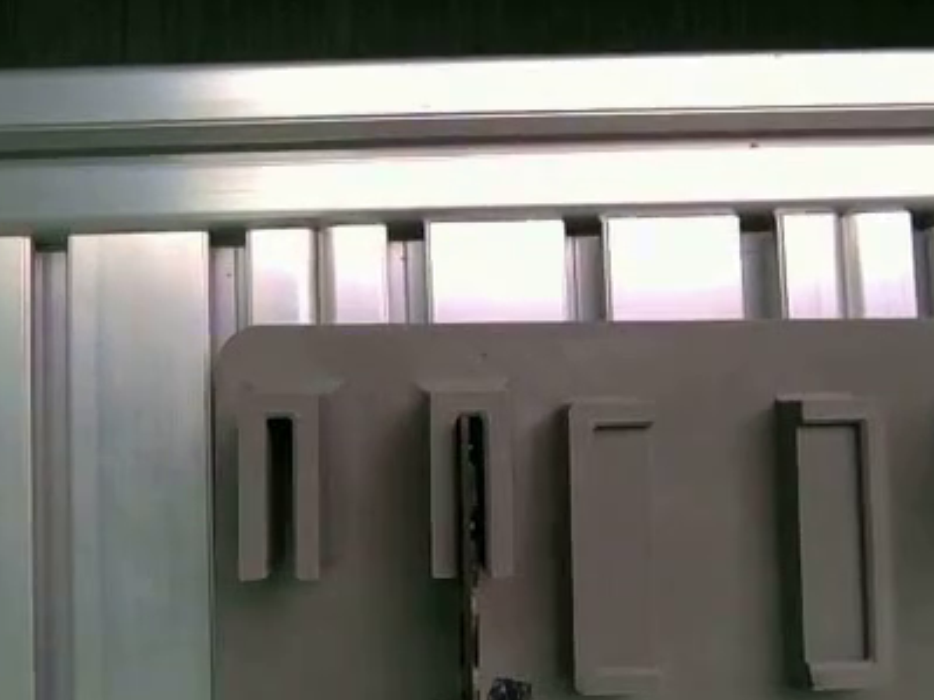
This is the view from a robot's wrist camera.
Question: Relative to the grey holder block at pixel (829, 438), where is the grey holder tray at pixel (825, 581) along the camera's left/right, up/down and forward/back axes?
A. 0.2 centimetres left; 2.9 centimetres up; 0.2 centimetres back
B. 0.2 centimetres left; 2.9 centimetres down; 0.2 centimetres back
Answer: B. 0.2 centimetres left; 2.9 centimetres down; 0.2 centimetres back

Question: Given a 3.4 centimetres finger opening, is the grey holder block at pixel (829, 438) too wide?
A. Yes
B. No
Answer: B. No

